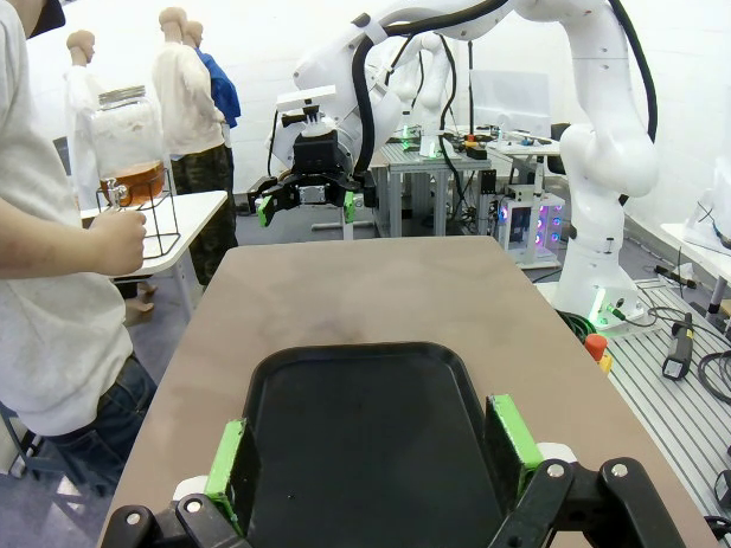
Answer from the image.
Measured from the camera, pixel 485,169 is 2.40 metres away.
The drink at 136,180 sits 0.79 metres from the camera.
The extra depth of pixel 506,206 over pixel 29,477 is 1.48 metres.
In camera coordinates, pixel 487,137 has a depth of 2.64 metres.
In this image, the depth of pixel 641,324 is roughly 0.80 metres.
The drink at 136,180 and pixel 506,206 sit about 2.28 metres from each other.
By my estimate, pixel 173,88 is 1.90 metres from the camera.
The camera is separated from pixel 465,142 by 2.54 metres.
